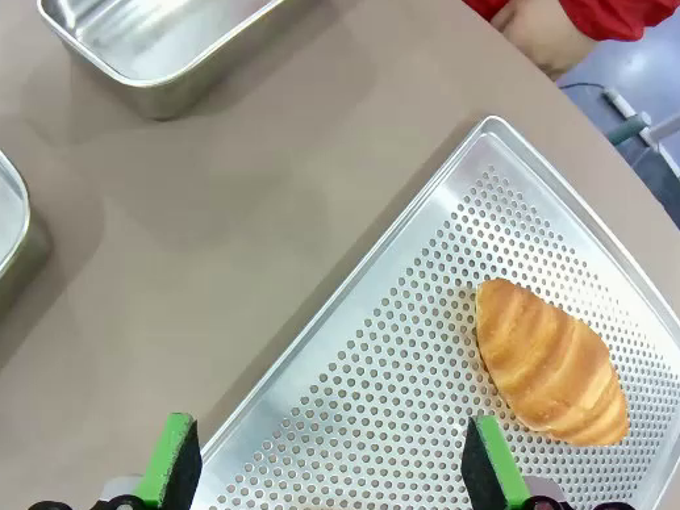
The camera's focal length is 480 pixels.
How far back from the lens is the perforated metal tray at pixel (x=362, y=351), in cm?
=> 26.6 centimeters
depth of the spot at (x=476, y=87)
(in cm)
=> 32.6 centimeters
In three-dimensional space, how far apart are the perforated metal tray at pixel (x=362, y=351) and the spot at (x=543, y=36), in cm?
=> 33.8 centimeters
